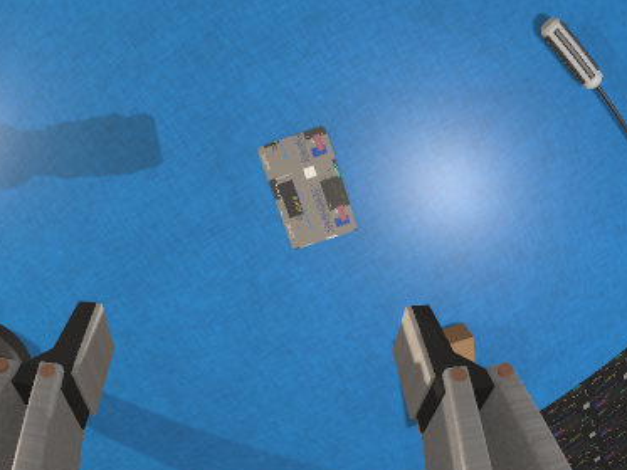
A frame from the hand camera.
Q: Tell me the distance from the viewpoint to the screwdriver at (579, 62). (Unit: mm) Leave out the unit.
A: 304
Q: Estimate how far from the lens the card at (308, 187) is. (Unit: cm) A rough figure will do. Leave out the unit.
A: 34
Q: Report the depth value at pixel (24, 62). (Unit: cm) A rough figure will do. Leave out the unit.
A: 30
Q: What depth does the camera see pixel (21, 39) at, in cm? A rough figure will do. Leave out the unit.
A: 29
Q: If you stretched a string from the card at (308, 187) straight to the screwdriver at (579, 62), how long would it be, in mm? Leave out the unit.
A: 249
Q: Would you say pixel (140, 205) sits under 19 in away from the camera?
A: Yes
